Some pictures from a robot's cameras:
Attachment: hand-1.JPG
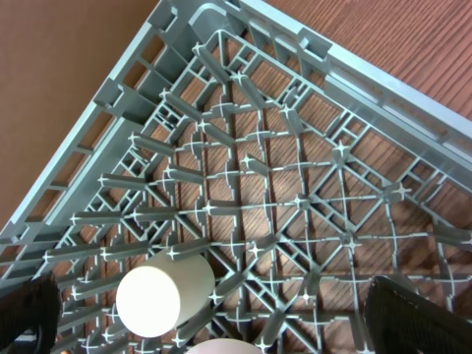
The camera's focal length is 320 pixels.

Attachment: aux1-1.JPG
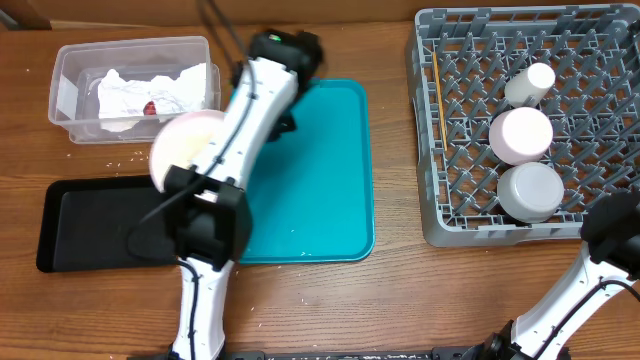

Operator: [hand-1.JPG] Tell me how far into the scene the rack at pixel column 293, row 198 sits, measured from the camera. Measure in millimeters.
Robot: 333 mm
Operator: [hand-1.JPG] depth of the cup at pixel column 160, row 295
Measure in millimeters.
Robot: 260 mm
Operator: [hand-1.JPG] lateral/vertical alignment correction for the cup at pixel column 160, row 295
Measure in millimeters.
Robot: left 42 mm, then down 126 mm
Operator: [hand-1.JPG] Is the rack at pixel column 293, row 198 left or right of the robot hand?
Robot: right
